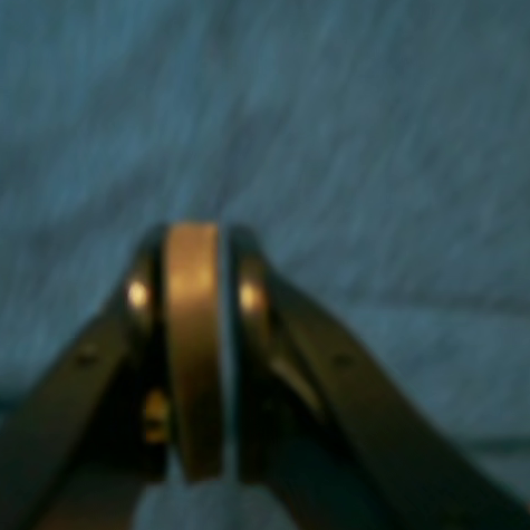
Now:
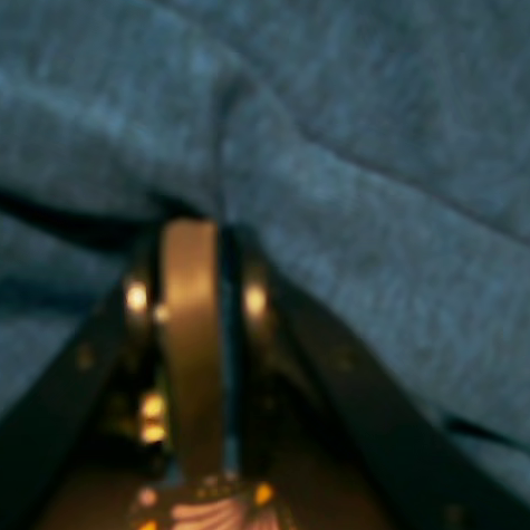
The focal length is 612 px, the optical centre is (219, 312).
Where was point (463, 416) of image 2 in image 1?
hidden
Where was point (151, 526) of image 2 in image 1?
out of view
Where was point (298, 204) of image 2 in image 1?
hidden
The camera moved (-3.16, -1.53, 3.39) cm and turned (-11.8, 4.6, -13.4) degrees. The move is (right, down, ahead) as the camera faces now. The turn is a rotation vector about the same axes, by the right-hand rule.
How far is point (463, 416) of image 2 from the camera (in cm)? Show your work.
Match in image 1: hidden, so can't triangulate
Depth ≈ 13.1 cm
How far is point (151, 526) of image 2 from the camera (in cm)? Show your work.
Match in image 1: out of view, so can't triangulate
Depth ≈ 13.1 cm
